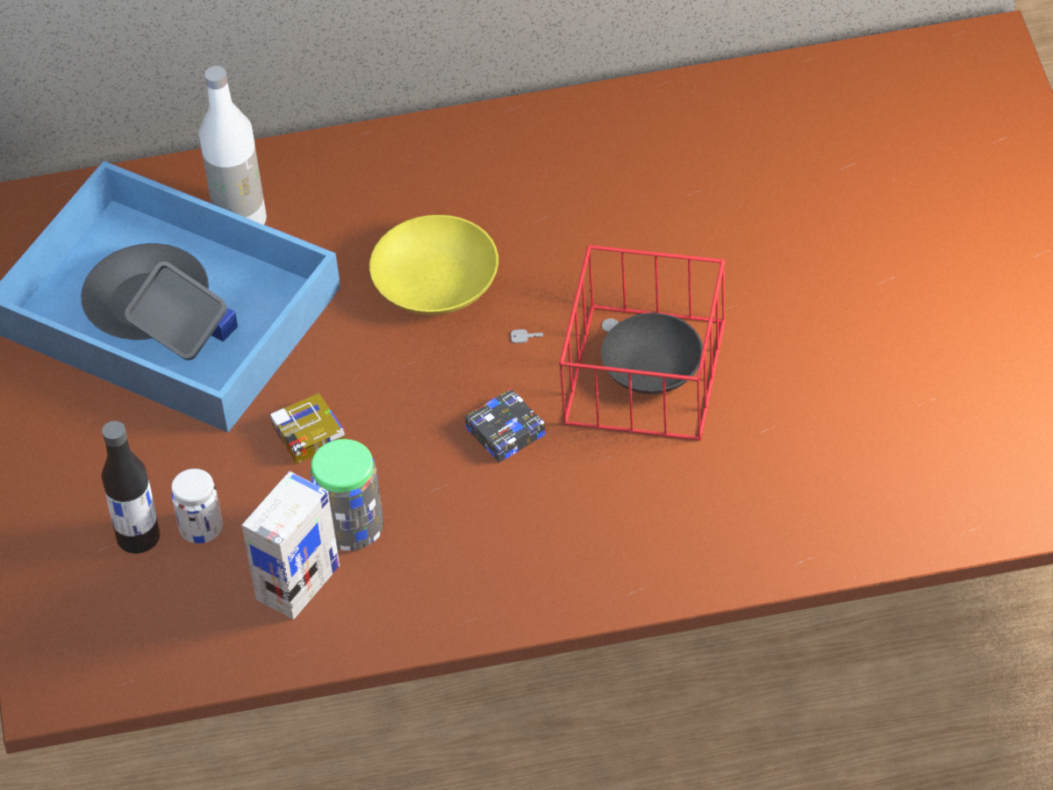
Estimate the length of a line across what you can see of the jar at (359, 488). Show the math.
Physical span ≈ 6.9 cm
Edge pixels: (329, 501), (377, 482)
Span in pixels = √((377 − 329)² + (501 − 482)²) = 52 px
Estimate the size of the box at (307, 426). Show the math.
Physical span ≈ 8.2 cm
Edge pixels: (281, 441), (332, 413)
Span in pixels = √((332 − 281)² + (441 − 413)²) = 58 px
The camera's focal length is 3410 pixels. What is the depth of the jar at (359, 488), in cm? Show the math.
Distance = focal length × physical span ÷ span in pixels = 3410 × 6.9 ÷ 52 = 452.5 cm
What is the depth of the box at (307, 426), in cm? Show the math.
Distance = focal length × physical span ÷ span in pixels = 3410 × 8.2 ÷ 58 = 482.1 cm
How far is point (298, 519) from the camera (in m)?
4.44
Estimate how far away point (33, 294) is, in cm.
493.5
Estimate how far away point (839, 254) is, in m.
4.91
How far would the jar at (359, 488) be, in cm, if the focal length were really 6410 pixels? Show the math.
Distance = focal length × physical span ÷ span in pixels = 6410 × 6.9 ÷ 52 = 850.6 cm
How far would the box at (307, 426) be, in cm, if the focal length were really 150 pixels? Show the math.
Distance = focal length × physical span ÷ span in pixels = 150 × 8.2 ÷ 58 = 21.2 cm
